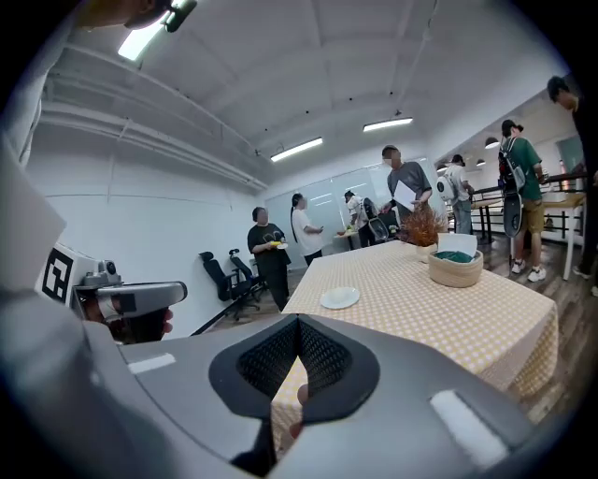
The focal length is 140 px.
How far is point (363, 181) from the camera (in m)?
3.543
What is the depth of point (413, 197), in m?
1.065
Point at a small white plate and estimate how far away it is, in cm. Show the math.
Pixel: (339, 297)
Edge pixels: (320, 297), (359, 297)
Size in pixels = 359 − 320 = 39 px
Physical size ≈ 15.2 cm
Depth = focal length × physical size ÷ size in pixels = 140 × 15.2 ÷ 39 = 54.6 cm
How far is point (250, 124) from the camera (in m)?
2.518
